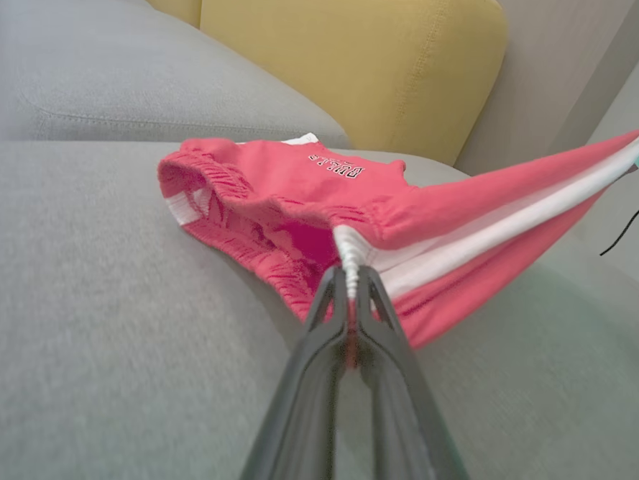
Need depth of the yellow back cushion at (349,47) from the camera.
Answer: ~78.6 cm
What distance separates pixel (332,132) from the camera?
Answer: ~71.4 cm
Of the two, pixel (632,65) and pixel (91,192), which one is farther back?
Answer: pixel (632,65)
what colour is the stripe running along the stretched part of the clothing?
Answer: white
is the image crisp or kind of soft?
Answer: kind of soft and hazy
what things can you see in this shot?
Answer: a garment, sofa, cushion, gripper jaws, wall
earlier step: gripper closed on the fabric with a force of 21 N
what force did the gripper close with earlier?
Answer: it closed on the fabric with a force of 21 N.
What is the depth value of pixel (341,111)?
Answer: ~82.0 cm
